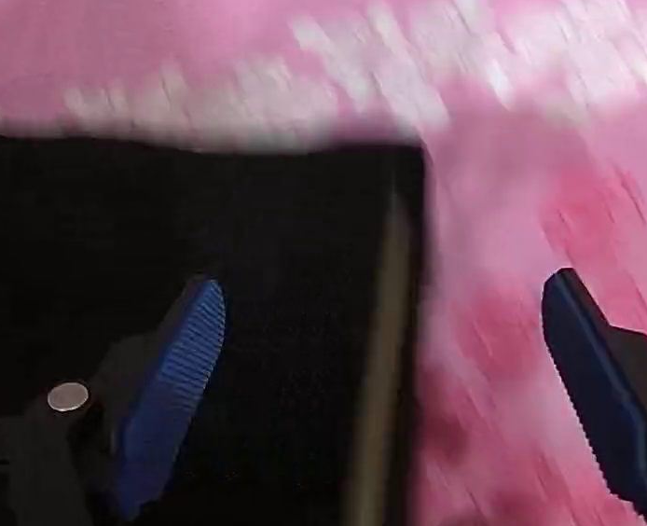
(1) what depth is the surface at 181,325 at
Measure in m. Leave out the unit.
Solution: 0.102
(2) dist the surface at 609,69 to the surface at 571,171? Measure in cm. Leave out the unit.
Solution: 4.5
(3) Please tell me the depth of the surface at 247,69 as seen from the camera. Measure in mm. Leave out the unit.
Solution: 250
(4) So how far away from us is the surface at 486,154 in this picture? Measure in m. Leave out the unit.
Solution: 0.208
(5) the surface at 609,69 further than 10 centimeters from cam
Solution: yes
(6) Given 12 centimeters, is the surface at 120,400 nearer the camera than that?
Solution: yes
